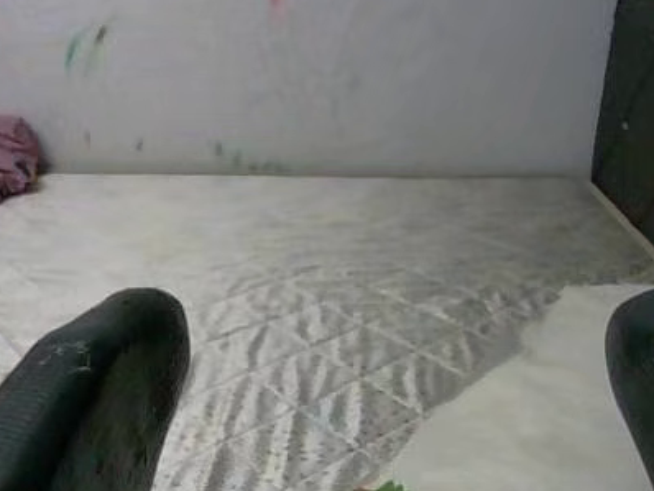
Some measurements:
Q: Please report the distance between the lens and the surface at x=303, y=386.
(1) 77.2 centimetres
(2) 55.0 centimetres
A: (1) 77.2 centimetres
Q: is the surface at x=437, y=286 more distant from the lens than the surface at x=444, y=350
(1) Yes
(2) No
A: (1) Yes
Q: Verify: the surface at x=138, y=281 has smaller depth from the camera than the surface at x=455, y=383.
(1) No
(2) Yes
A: (1) No
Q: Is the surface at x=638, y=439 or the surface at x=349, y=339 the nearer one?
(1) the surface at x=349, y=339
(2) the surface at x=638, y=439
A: (2) the surface at x=638, y=439
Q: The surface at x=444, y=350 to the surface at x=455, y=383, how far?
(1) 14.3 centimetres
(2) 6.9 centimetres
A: (2) 6.9 centimetres
